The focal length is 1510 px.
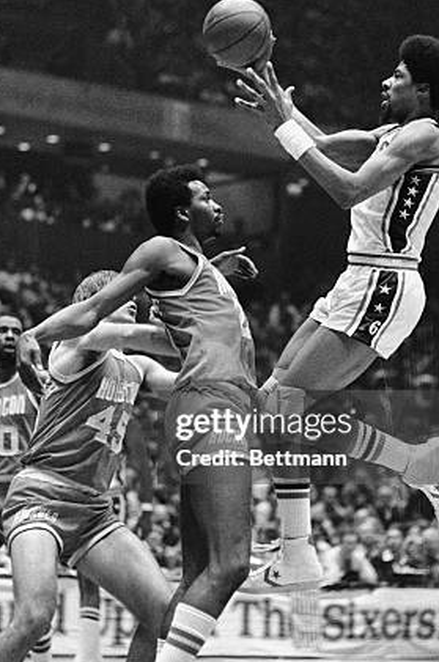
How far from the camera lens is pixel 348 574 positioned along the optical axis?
14.9m

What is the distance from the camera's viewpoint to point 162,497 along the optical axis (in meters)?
16.6

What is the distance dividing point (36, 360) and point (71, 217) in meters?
16.2

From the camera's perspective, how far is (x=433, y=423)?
514 inches

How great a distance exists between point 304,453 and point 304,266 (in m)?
14.6

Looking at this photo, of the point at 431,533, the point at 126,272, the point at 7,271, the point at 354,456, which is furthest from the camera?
the point at 7,271

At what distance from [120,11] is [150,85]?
1776 millimetres

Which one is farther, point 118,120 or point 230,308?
point 118,120

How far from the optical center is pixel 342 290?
6.44m

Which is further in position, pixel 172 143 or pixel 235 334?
pixel 172 143

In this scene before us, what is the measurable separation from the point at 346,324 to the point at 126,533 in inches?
51.9

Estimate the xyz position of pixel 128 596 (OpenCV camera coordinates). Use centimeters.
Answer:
(-39, 112, 643)

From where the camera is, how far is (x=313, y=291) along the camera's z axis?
69.2ft

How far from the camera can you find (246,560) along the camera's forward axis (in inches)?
221

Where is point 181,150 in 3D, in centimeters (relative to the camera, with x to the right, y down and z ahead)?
(-55, -265, 2208)

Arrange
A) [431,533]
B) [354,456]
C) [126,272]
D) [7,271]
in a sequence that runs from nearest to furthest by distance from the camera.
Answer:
[126,272], [354,456], [431,533], [7,271]

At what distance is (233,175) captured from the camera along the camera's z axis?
2168 centimetres

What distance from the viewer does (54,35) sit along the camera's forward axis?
73.7ft

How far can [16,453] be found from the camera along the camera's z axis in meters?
8.89

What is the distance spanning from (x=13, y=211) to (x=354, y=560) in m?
8.81

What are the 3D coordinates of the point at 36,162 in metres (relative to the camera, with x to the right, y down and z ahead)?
(-2.70, -2.49, 22.34)

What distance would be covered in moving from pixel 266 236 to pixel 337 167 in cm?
1578

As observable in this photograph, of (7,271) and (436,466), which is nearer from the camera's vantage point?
(436,466)
